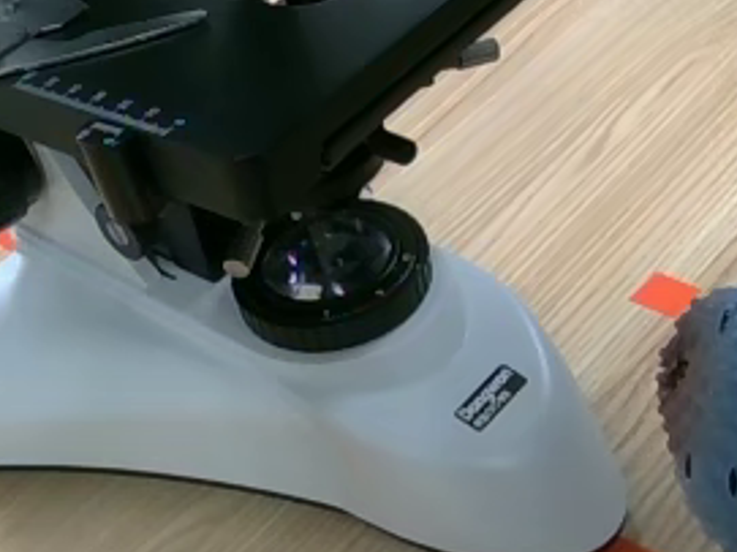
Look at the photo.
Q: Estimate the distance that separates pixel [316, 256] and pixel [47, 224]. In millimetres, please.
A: 115 millimeters
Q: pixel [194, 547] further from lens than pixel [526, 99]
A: No
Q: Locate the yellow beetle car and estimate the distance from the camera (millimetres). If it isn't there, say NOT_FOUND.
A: NOT_FOUND
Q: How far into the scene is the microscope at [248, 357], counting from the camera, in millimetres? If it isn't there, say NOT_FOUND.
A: 342 millimeters
